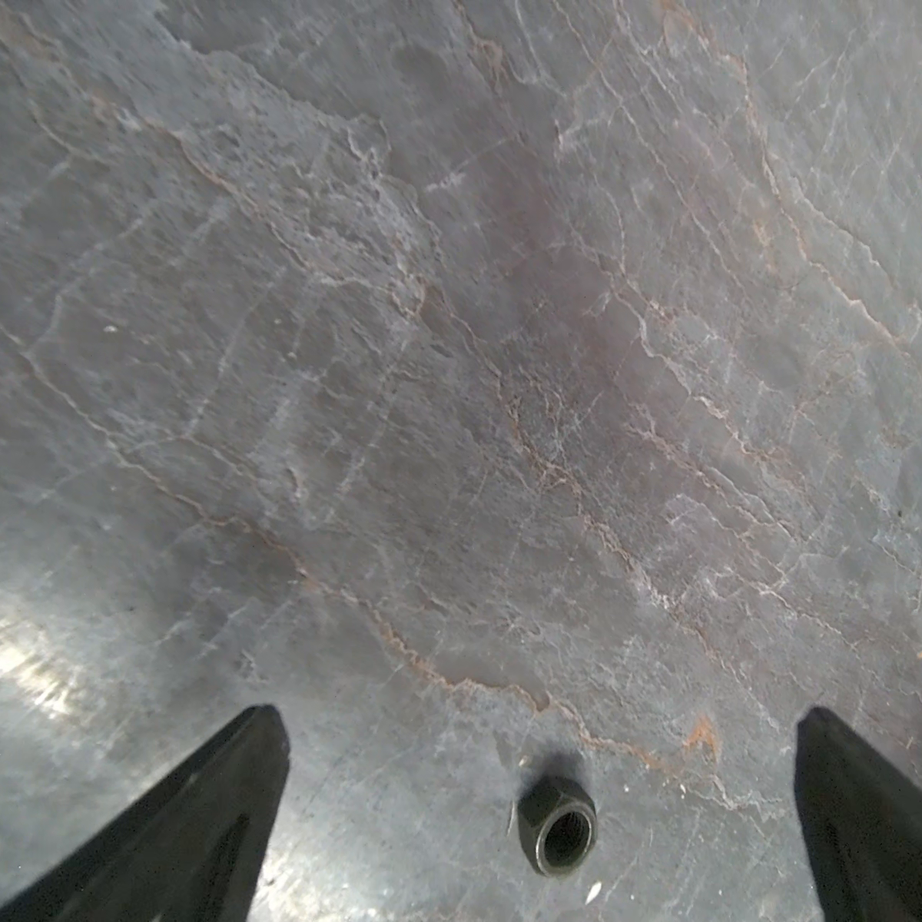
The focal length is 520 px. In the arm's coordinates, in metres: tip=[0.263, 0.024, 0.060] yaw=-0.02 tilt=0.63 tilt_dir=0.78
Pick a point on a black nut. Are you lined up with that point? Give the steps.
Black nut: at (557, 811)
Spot straight below the gripper: (440, 639)
Gap right in the image ≈ 0.030 m
Gap up in the image ≈ -0.048 m
Image right, in the arm's axes = (cos(yaw), sin(yaw)) = (cos(-0.02), sin(-0.02)) = (1.000, -0.020)
Image up, in the arm's axes = (-sin(yaw), cos(yaw)) = (0.020, 1.000)
Move = gap right × image right + gap up × image up = 0.030 × (1.000, -0.020) + (-0.048) × (0.020, 1.000) = (0.029, -0.049) m
New position = tip + move = (0.263, 0.024) + (0.029, -0.049) = (0.292, -0.025) m
Length of the move = √(0.029² + (-0.049)²) = 0.057 m
Lined up (within 0.02 m)? 0.057 ≥ 0.02, so no
